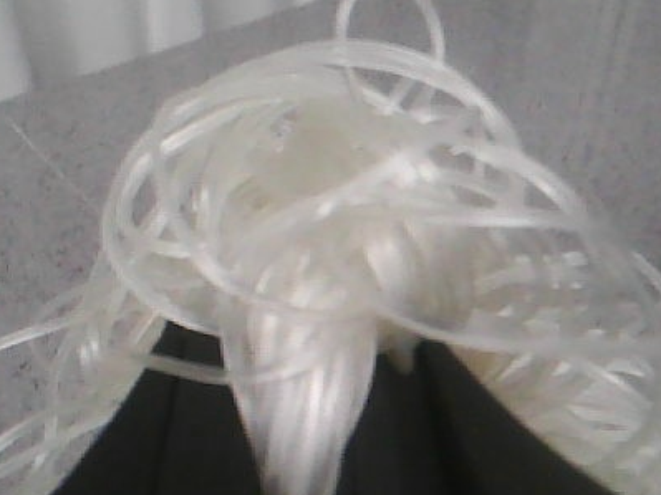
How much farther into the scene does the point at (32, 315) lie than the point at (86, 404)? Reply in plain English.
The depth gap between the point at (86, 404) and the farther point at (32, 315) is 16.9cm.
distance from the point at (86, 404) to the point at (411, 73)? Reply in plain English.
The point at (411, 73) lies at a distance from the point at (86, 404) of about 10.3cm.
The point at (537, 78) — depth? Reply in plain English.
The range from the camera to the point at (537, 78) is 53.7cm.
Give the depth of the point at (342, 124) relative to the camera. Reply in plain English.
Measured from the camera, the point at (342, 124) is 12.2cm away.
How far away does the point at (411, 73) sit from the point where this was shot? Reply in plain English.
The point at (411, 73) has a depth from the camera of 16.9cm.
